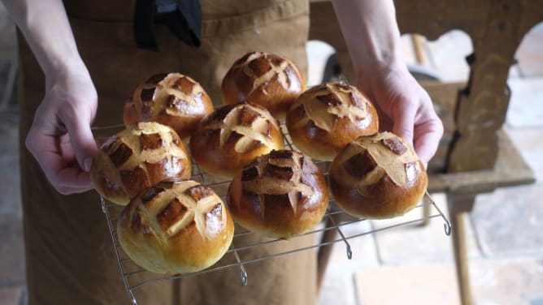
**Determine whether the golden brown bread roll @ (175, 228) is wider than 53 millimeters.**
yes

